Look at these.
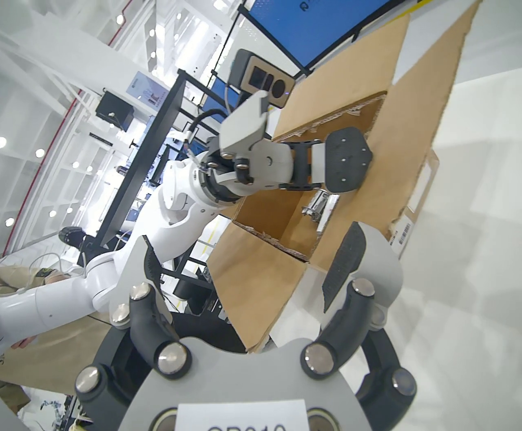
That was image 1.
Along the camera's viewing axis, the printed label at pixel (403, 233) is 29 cm out.
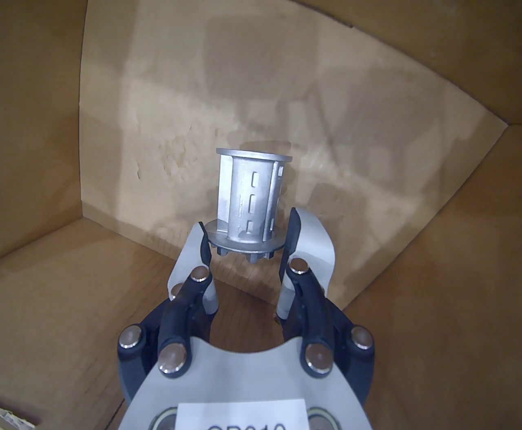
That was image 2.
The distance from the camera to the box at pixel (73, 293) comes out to 14 cm.
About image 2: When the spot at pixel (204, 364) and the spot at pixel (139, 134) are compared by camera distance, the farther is the spot at pixel (139, 134).
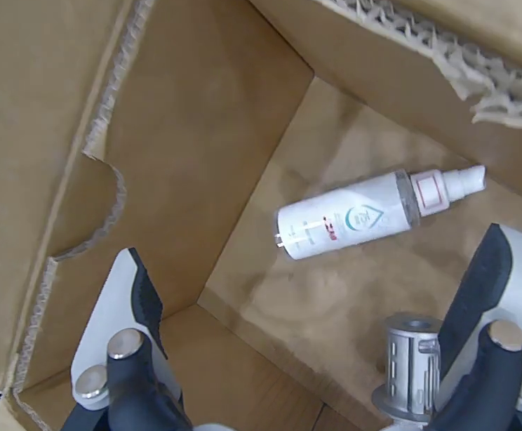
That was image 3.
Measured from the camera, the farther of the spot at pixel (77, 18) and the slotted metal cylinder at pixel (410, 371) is the slotted metal cylinder at pixel (410, 371).
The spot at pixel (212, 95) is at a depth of 17 cm.
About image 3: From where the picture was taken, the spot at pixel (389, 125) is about 22 cm away.
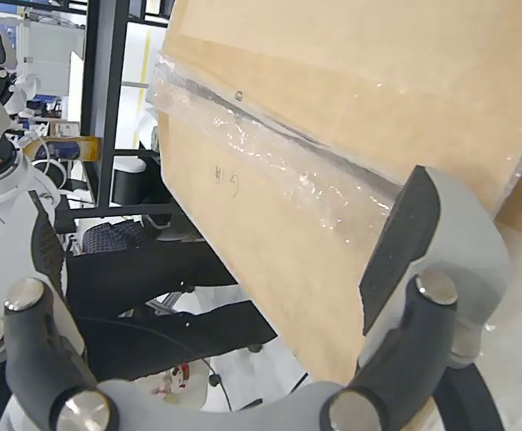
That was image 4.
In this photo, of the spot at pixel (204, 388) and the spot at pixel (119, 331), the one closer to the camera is the spot at pixel (119, 331).
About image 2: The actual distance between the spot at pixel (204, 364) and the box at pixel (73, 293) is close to 15 cm.
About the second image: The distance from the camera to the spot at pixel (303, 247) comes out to 9 cm.
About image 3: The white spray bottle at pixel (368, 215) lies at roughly 20 cm from the camera.
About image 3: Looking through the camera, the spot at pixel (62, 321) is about 19 cm away.
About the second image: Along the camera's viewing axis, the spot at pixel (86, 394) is 10 cm out.
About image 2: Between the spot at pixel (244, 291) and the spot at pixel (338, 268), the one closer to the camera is the spot at pixel (338, 268).
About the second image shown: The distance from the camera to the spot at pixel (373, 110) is 12 cm.
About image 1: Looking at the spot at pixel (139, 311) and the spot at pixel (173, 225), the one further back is the spot at pixel (173, 225).
